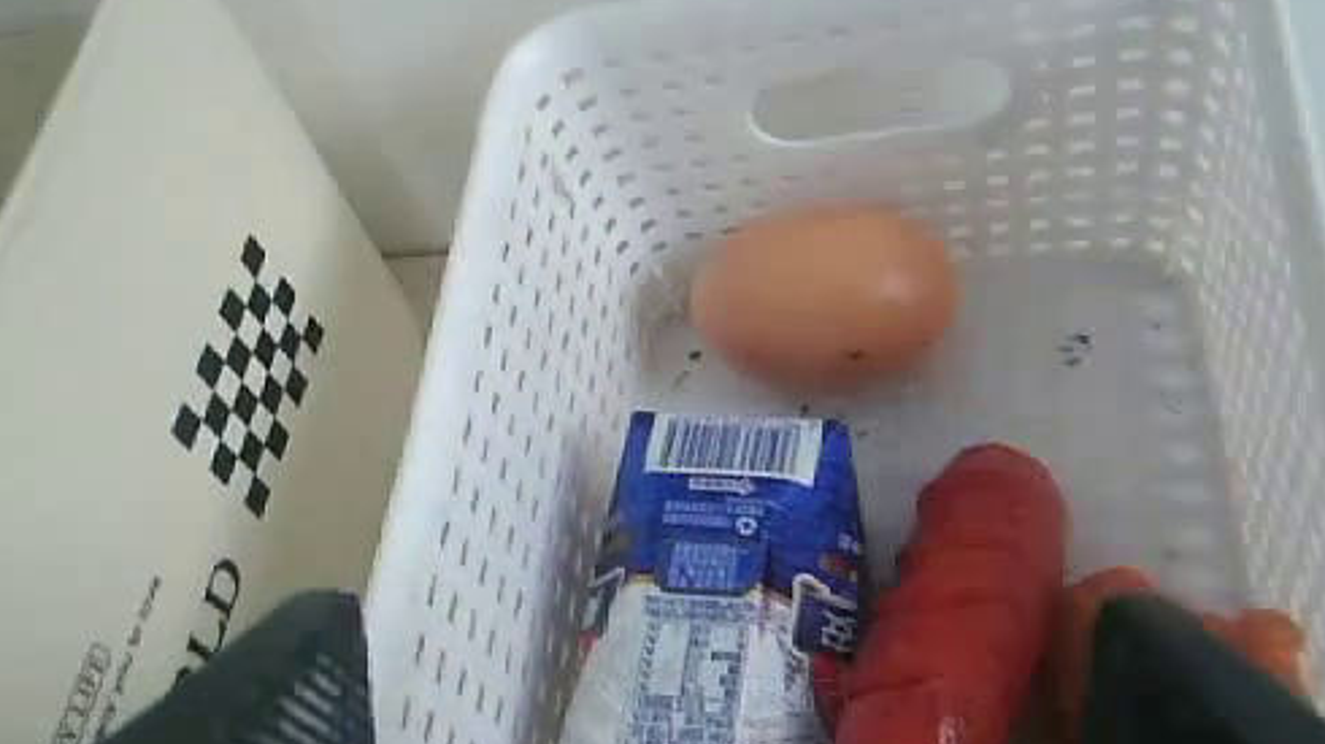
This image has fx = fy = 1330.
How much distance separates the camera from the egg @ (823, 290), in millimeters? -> 279 mm.
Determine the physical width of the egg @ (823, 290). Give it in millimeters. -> 39 mm.
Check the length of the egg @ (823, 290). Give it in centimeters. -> 5.9 cm.
